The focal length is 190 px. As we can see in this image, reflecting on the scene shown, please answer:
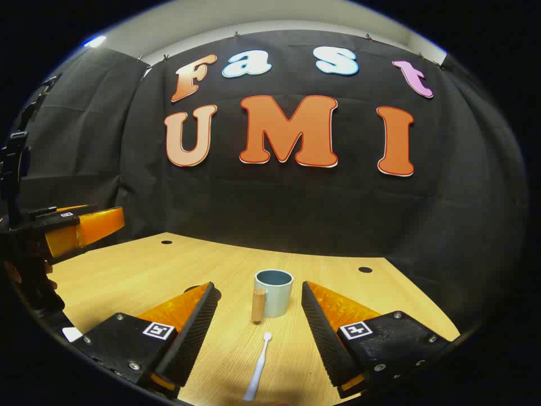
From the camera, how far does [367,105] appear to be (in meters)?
0.516

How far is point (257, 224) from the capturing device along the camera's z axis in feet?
2.433

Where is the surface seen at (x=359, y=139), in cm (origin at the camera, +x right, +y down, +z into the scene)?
(32.6, -26.0, 56.3)

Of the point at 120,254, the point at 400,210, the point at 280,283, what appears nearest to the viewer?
the point at 280,283

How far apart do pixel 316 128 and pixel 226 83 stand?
1.513 feet

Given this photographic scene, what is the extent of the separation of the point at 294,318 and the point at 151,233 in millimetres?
862

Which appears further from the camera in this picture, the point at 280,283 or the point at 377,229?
the point at 377,229

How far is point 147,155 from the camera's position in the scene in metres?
0.743

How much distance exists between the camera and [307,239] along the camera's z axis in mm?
708

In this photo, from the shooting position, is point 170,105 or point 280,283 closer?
point 280,283

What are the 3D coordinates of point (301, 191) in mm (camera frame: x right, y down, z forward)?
(116, -49, 666)

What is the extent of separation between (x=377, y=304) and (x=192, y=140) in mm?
936

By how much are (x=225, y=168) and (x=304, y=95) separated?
464mm

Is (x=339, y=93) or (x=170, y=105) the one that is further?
(x=170, y=105)

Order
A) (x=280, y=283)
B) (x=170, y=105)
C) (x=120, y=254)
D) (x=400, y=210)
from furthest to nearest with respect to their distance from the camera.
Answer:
(x=170, y=105) > (x=400, y=210) > (x=120, y=254) > (x=280, y=283)

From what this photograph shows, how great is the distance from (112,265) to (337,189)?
82.5cm

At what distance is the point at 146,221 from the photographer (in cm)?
78.9

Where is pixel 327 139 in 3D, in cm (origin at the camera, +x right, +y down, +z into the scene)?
(20.6, -25.6, 59.0)

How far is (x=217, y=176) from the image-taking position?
73.2cm

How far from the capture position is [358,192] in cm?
61.6

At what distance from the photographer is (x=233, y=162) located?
27.55 inches

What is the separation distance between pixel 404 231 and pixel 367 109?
56.1 centimetres

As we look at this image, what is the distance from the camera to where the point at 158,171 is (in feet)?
2.573
